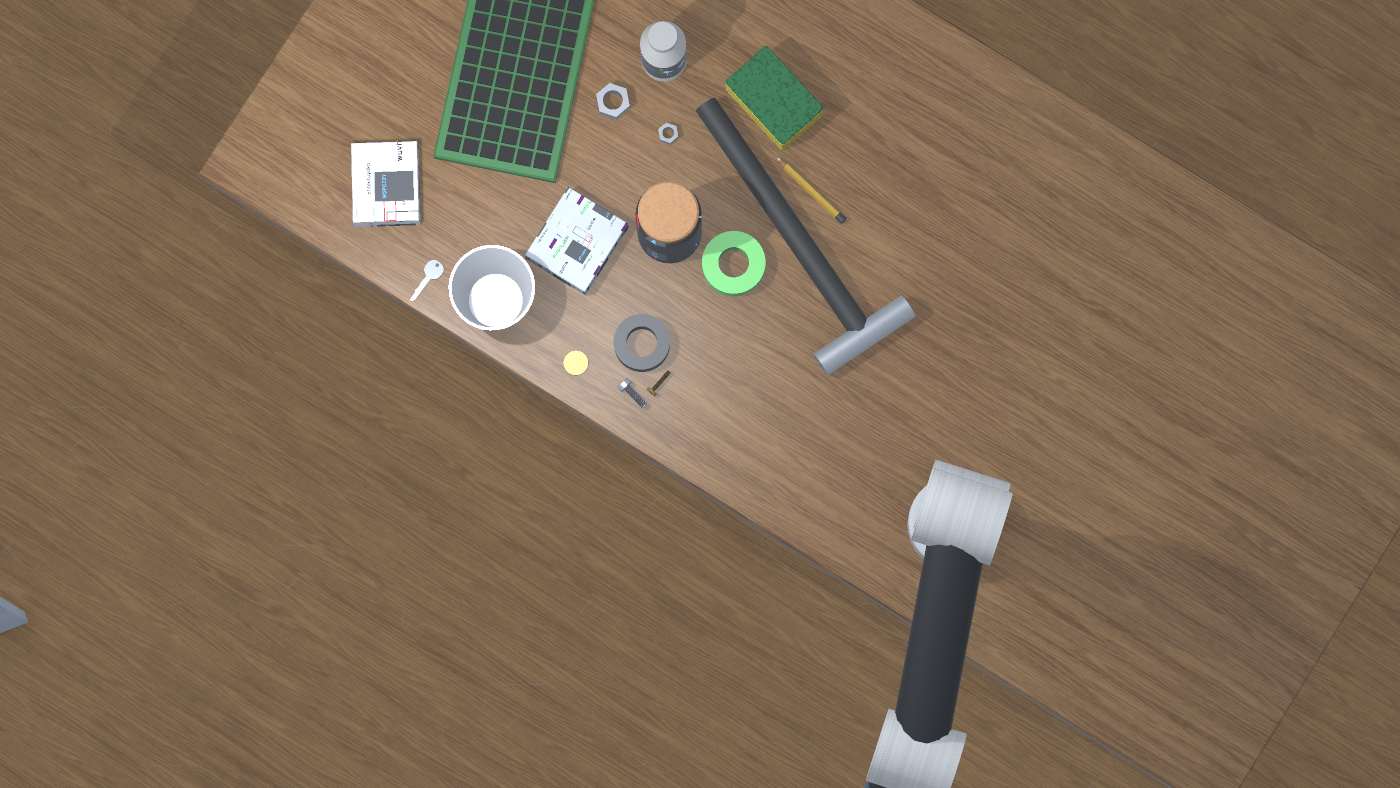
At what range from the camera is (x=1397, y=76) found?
18.714 feet

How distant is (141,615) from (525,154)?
1.106 metres

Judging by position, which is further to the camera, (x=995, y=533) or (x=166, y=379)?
(x=166, y=379)

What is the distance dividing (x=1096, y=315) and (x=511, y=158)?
631 millimetres

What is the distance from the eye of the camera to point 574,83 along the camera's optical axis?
4796 millimetres

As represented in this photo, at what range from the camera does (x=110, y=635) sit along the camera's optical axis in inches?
221.05

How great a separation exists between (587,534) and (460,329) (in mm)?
895

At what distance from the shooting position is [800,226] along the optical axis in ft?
15.631

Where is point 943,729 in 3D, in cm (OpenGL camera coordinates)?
(23.2, -32.0, -437.3)

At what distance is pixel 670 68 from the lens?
15.587 ft

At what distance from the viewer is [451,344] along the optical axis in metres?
5.663

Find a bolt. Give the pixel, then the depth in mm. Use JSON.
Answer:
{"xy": [631, 392], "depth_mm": 4752}

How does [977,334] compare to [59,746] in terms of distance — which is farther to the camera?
[59,746]

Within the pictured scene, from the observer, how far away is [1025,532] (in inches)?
186.63

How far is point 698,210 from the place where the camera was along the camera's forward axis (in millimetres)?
4666

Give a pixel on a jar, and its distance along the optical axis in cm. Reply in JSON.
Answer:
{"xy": [669, 222], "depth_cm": 466.3}

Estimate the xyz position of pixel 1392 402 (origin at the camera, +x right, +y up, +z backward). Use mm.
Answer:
(718, -9, -4757)

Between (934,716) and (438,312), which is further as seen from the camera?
(438,312)

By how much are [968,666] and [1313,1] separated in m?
0.938
